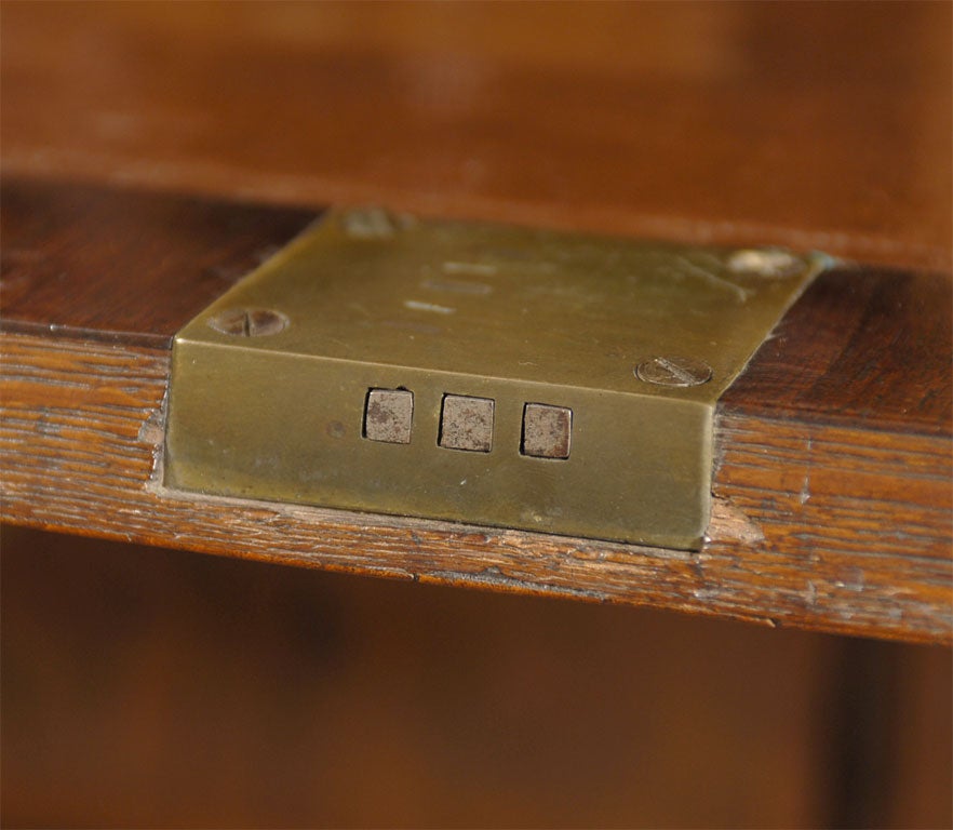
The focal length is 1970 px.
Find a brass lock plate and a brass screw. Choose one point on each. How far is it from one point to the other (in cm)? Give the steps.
Brass lock plate: pixel (478, 376), depth: about 19.6 cm
Brass screw: pixel (249, 322), depth: about 20.7 cm
Offset in the image plane: about 2.5 cm
Depth offset = 20.7 - 19.6 = 1.1 cm
Distance = sqrt(offset in the image plane^2 + depth offset^2) = sqrt(2.5^2 + 1.1^2) = 2.7 cm
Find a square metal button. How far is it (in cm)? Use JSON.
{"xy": [467, 423], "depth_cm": 19.7}
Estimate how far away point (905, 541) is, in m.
0.191
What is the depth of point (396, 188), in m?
0.267
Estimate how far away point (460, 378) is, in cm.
19.6
